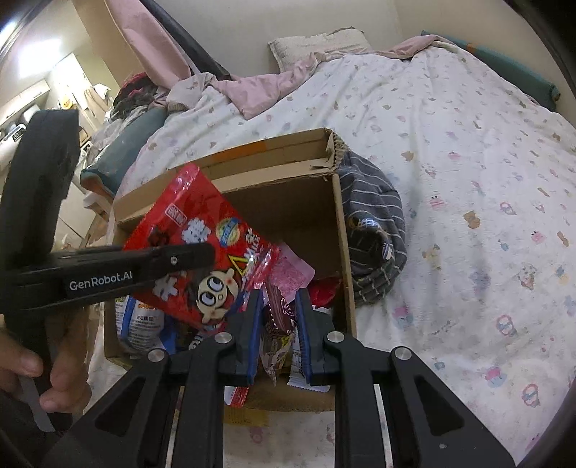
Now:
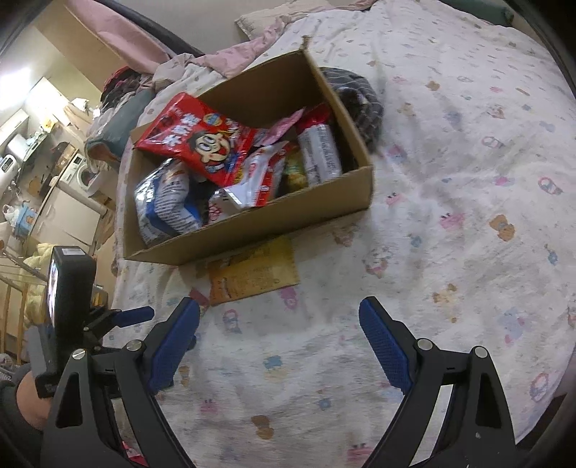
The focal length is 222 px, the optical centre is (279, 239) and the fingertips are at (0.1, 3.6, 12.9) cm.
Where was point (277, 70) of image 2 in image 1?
[300, 191]
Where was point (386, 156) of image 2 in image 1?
[390, 315]
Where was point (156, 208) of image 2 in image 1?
[130, 337]
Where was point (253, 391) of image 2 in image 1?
out of view
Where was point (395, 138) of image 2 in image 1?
[407, 294]
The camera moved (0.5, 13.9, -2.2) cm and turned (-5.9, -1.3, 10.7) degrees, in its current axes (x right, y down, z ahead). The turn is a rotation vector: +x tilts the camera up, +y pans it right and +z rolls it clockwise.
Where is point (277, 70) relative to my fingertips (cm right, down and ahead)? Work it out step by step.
Match in image 1: (300, 191)
Lens distortion: too large to triangulate
Depth ≈ 20.9 cm
Right of the camera ≈ -0.2 cm
Down from the camera ≈ -20.3 cm
Offset = (right, down, depth) − fingertips = (-0.2, -20.3, 20.9) − (0.1, 3.6, 12.9) = (-0.3, -23.9, 8.0) cm
Between the fingers? no
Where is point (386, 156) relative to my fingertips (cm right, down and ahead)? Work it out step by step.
Match in image 1: (390, 315)
Lens distortion: too large to triangulate
Depth ≈ 23.5 cm
Right of the camera ≈ 13.1 cm
Down from the camera ≈ -10.1 cm
Offset = (right, down, depth) − fingertips = (13.1, -10.1, 23.5) − (0.1, 3.6, 12.9) = (13.0, -13.7, 10.6) cm
Between the fingers? no
